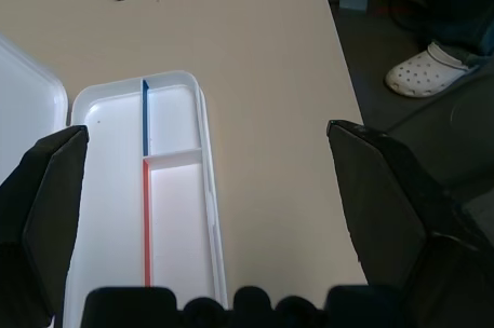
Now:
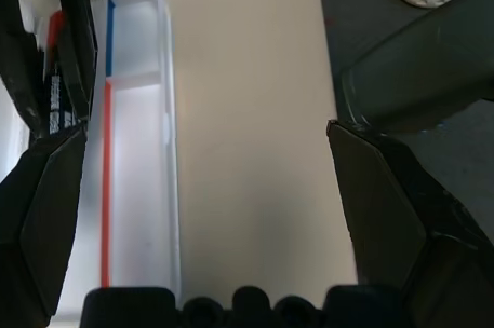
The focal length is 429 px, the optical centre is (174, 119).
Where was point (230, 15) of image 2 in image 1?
[265, 96]
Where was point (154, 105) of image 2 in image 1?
[194, 184]
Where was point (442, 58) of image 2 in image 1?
[460, 140]
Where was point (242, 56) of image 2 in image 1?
[281, 135]
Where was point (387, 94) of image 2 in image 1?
hidden
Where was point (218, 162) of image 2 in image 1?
[267, 244]
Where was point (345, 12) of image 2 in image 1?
hidden
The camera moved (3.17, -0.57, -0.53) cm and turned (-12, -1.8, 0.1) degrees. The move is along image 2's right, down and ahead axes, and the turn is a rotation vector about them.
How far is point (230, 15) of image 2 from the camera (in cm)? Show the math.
Same point in image 1: (265, 96)
Lens distortion: small
With the camera's turn undone = (265, 96) rotated by (12, 1.8, -0.1) degrees = (282, 3)
Disparity in x = 282 - 230 = 52 px
Pixels from centre = 282 - 174 = 108 px
Depth = (focal length × move right - pixels from centre × move ahead) / disparity = (429 × 3.17 - 108 × (-0.53)) / 52 = (1359.93 - (-57.24)) / 52 = 1417.17 / 52 = 27.3 cm
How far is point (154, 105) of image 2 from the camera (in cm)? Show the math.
Same point in image 1: (194, 184)
Lens distortion: small
With the camera's turn undone = (194, 184) rotated by (12, 1.8, -0.1) degrees = (207, 94)
Disparity in x = 207 - 154 = 53 px
Pixels from centre = 207 - 174 = 33 px
Depth = (focal length × move right - pixels from centre × move ahead) / disparity = (429 × 3.17 - 33 × (-0.53)) / 53 = (1359.93 - (-17.49)) / 53 = 1377.42 / 53 = 26.0 cm
